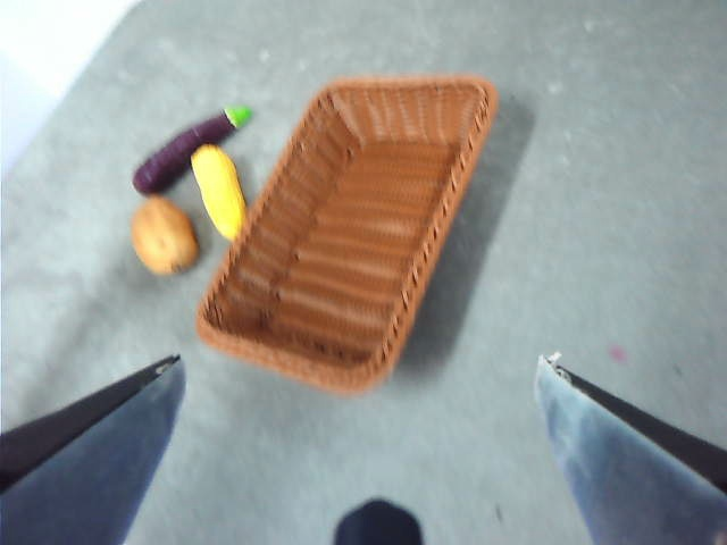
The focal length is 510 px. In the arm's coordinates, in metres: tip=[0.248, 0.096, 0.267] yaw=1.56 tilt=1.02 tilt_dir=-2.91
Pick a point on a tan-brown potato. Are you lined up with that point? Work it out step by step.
Tan-brown potato: at (165, 235)
Spot straight below the gripper: (508, 523)
Error right in the image ~ -0.298 m
Error up in the image ~ 0.271 m
Image right, in the arm's axes = (cos(yaw), sin(yaw)) = (cos(1.56), sin(1.56)) = (0.011, 1.000)
Image up, in the arm's axes = (-sin(yaw), cos(yaw)) = (-1.000, 0.011)
Move = error right * image right + error up * image up = -0.298 * (0.011, 1.000) + 0.271 * (-1.000, 0.011) = (-0.274, -0.295) m
Goal = tip + move = (0.248, 0.096) + (-0.274, -0.295) = (-0.026, -0.199) m
Length of the move = sqrt((-0.274)**2 + (-0.295)**2) = 0.403 m
Lined up (within 0.02 m)? 0.403 >= 0.02, so no
